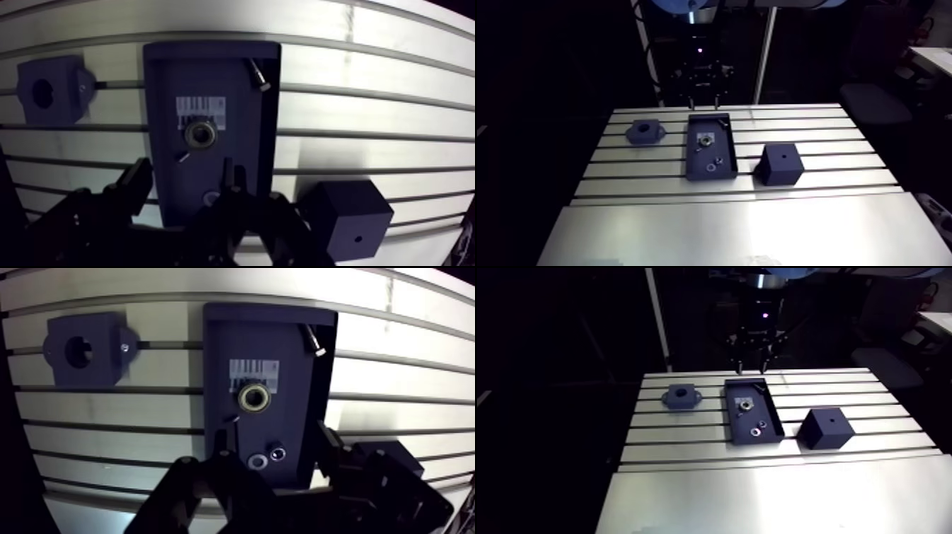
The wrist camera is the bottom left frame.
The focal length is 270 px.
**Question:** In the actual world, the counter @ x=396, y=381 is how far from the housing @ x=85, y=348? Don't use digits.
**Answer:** Thirty-seven centimetres

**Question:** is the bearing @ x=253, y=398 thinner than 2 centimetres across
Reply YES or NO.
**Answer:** NO

